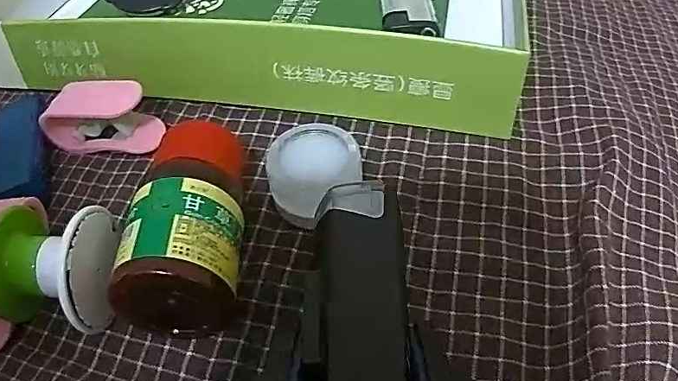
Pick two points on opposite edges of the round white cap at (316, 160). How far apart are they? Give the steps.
Actual span ≈ 2.9 cm
Edges: (275, 202), (345, 132)
Span in the image = √((345 − 275)² + (202 − 132)²) = 99 px
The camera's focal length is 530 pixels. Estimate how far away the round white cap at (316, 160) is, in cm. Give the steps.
Depth = focal length × actual span ÷ span in the image = 530 × 2.9 ÷ 99 = 15.5 cm
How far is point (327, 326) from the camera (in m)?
0.107
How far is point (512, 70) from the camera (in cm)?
15.2
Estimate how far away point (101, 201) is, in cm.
16.2
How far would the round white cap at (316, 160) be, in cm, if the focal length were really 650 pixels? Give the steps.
Depth = focal length × actual span ÷ span in the image = 650 × 2.9 ÷ 99 = 19.0 cm
